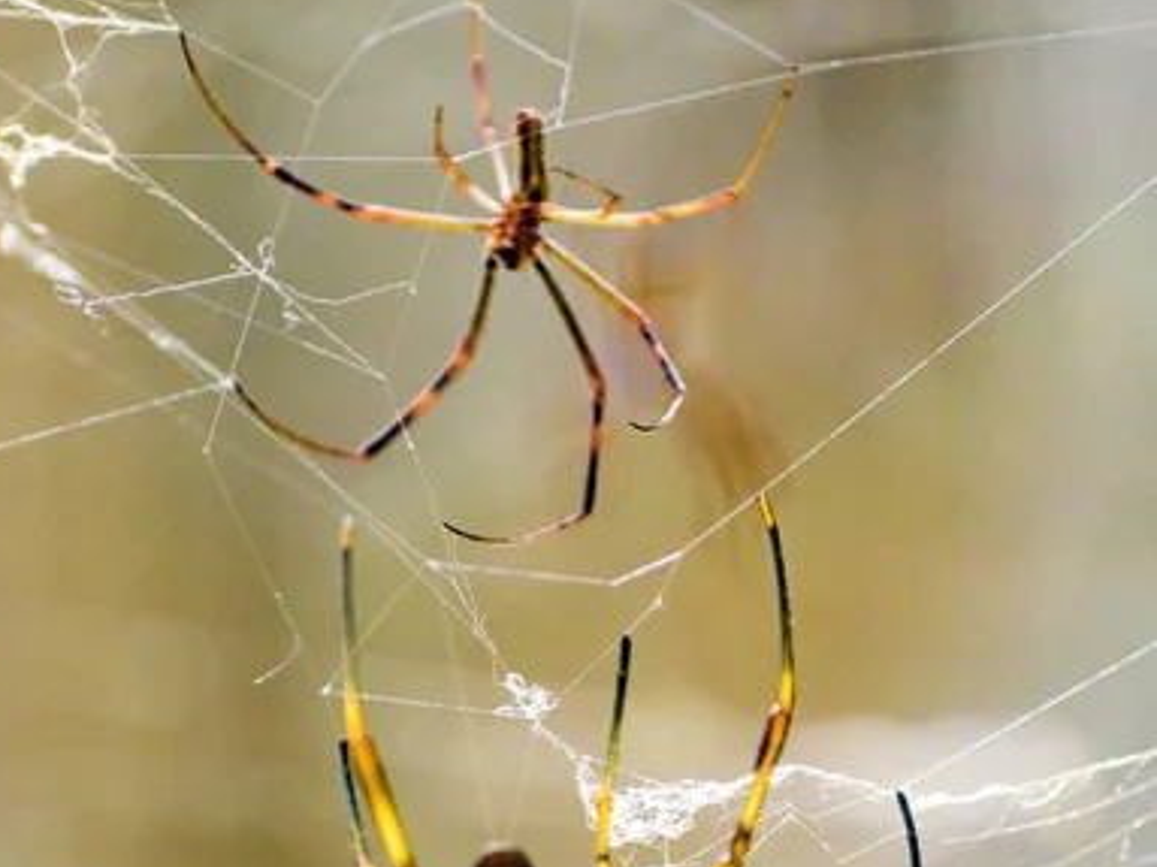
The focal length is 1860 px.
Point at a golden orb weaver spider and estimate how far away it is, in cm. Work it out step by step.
Pixel: (505, 249)
Opposite edges: (185, 37), (657, 424)
Size in pixels = sqrt((657 - 185)^2 + (424 - 37)^2) = 610 px
True size: about 5.5 cm
Depth = focal length * true size / size in pixels = 1860 * 5.5 / 610 = 16.8 cm
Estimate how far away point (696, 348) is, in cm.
22.8
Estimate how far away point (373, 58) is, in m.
0.222
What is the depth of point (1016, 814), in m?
0.223
